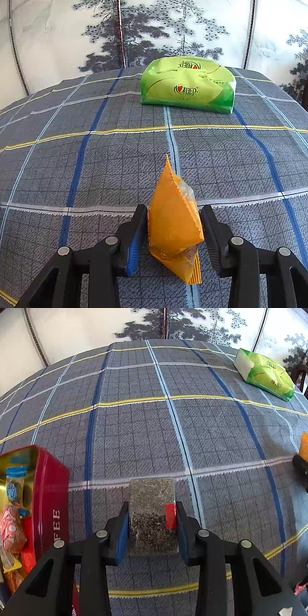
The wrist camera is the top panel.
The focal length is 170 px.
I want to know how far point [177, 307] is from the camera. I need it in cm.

That's 7.3 cm.

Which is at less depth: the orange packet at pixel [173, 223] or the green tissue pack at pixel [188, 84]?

It's the orange packet.

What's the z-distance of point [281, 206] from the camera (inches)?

4.5 in, roughly.

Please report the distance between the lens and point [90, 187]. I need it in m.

The depth is 0.148 m.

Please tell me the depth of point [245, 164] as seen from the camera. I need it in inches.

That's 6.0 in.

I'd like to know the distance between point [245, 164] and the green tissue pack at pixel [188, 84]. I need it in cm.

Approximately 12.6 cm.

